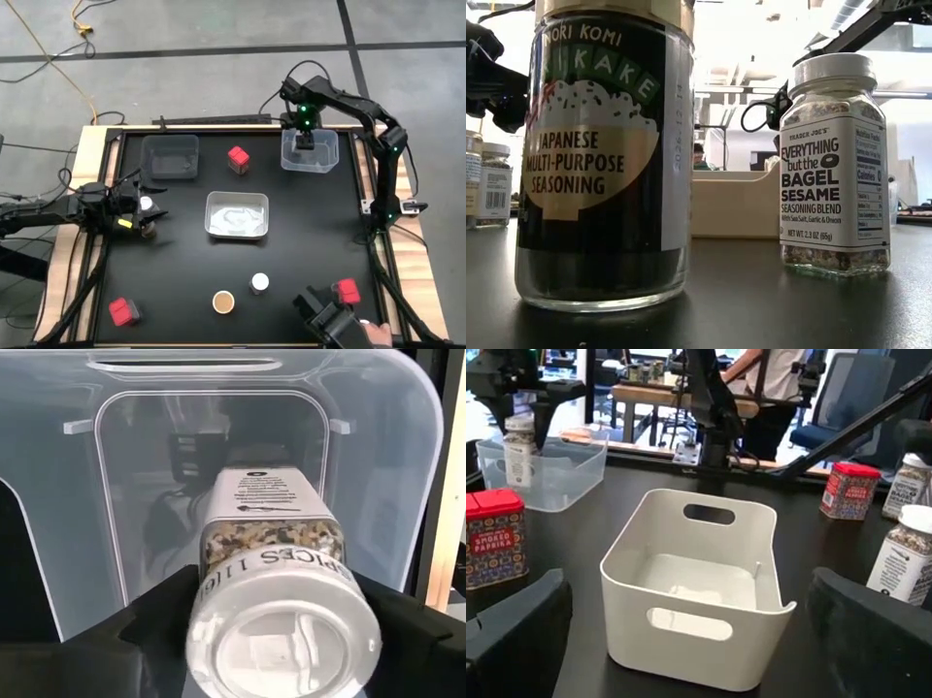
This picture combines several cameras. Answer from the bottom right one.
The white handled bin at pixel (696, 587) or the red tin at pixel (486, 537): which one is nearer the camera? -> the red tin
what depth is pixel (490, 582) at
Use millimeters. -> ~376 millimeters
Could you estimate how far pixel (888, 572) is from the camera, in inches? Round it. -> ~17 inches
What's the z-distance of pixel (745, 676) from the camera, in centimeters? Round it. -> ~30 centimeters
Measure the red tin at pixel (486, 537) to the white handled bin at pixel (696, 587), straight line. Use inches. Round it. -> ~9 inches
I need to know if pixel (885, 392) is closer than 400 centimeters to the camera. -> yep
